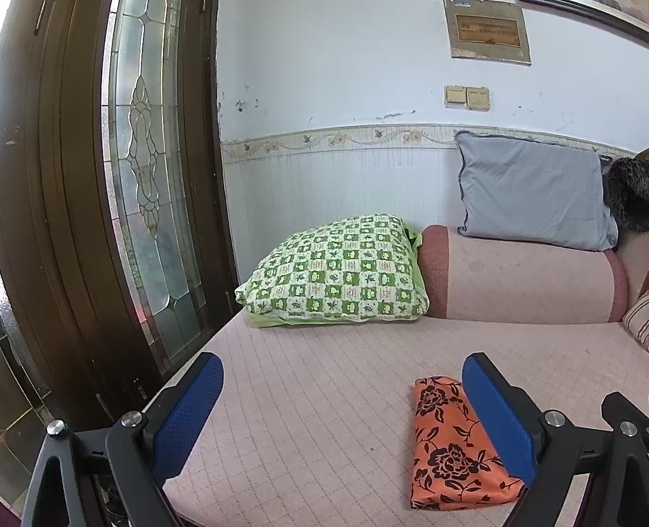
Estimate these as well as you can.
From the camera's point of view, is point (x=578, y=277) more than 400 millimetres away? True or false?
True.
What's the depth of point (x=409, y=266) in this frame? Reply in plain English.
Depth: 846 millimetres.
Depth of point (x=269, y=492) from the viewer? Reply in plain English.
373 millimetres, roughly.
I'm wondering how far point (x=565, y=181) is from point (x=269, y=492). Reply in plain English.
Around 1209 millimetres, point to point.
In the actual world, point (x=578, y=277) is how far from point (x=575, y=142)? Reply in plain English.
Roughly 549 millimetres in a straight line.
